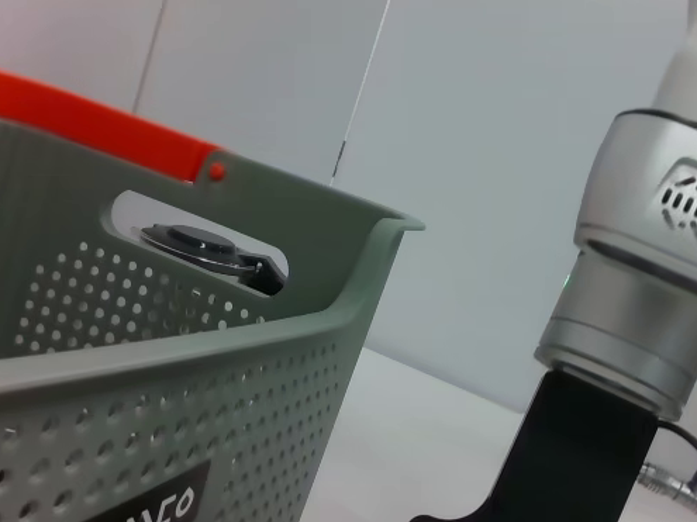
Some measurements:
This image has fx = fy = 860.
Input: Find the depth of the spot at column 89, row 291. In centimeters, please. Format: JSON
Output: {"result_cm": 46.0}
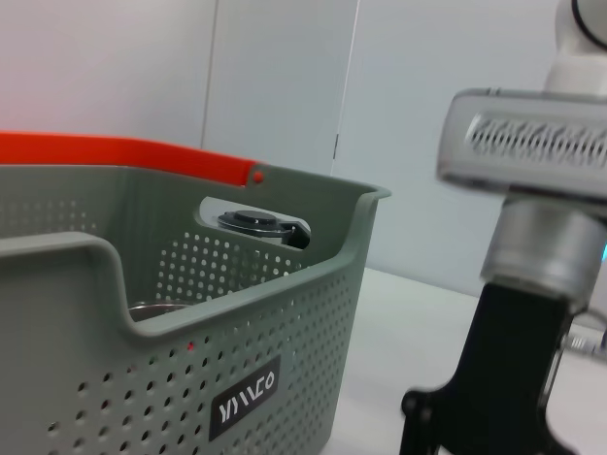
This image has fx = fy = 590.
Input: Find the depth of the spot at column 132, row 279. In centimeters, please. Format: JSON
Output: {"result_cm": 52.1}
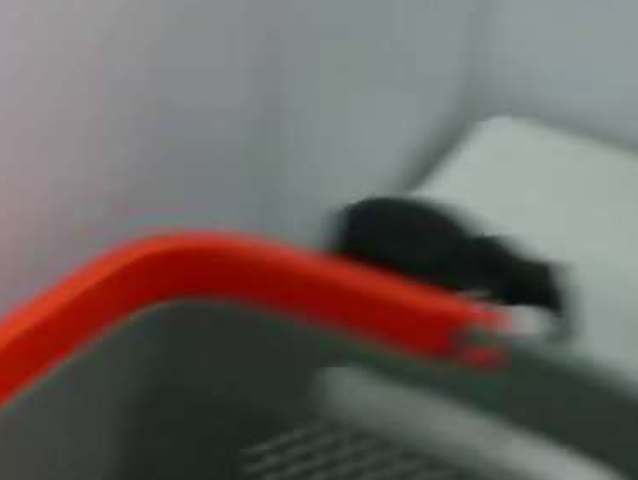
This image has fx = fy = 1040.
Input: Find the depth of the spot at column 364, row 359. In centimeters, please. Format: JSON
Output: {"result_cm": 37.0}
